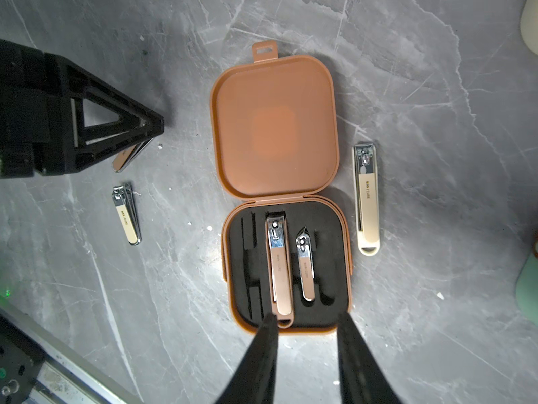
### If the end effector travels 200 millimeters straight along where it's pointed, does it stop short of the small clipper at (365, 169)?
nope

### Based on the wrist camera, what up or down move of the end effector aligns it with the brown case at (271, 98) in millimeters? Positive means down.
-74

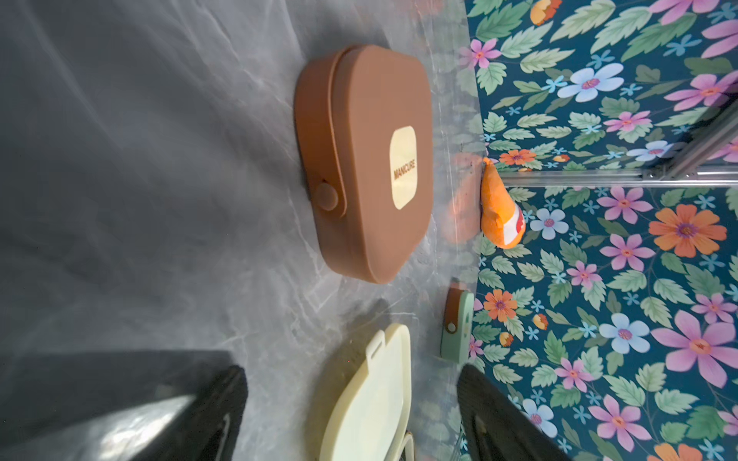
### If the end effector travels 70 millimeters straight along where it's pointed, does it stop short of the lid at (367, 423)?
nope

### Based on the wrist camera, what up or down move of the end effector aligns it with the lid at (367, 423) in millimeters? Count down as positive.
89

